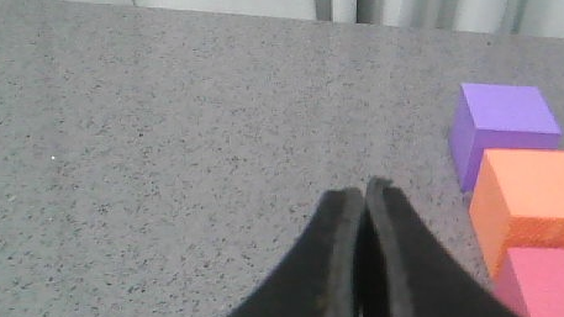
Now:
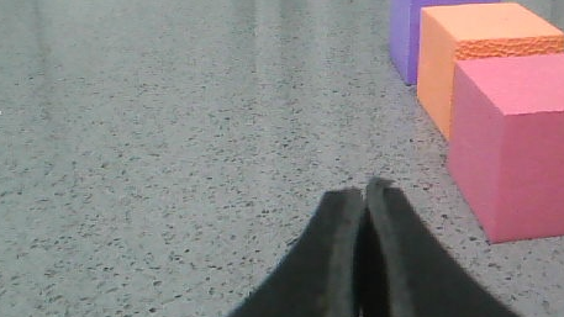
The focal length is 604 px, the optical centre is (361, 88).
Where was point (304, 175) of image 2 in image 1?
hidden
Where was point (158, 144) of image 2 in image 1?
[246, 242]
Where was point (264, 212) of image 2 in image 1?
out of view
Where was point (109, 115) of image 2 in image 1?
[205, 194]
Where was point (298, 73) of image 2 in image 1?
[365, 157]
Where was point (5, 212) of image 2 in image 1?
[130, 311]
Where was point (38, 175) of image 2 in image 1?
[152, 267]
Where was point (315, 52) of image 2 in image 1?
[382, 127]
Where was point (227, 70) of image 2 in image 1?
[304, 144]
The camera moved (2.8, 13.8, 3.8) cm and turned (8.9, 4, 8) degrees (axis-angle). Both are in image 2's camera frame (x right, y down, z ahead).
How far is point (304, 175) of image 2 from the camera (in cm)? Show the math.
In image 1: hidden, so can't triangulate
Estimated depth ≈ 29.8 cm
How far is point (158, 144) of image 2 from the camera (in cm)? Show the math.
In image 1: (246, 242)
Lens distortion: small
Corrected for the turn = (246, 242) rotated by (-8.9, -4, -8) degrees = (225, 369)
Disparity in y = 369 − 144 = 225 px
Pixels from centre = 369 − 88 = 281 px
Depth = (focal length × move down − pixels from centre × move ahead) ÷ disparity = (604 × 13.8 − 281 × 3.8) ÷ 225 = (8335.2 − 1067.8) ÷ 225 = 7267.4 ÷ 225 = 32.3 cm
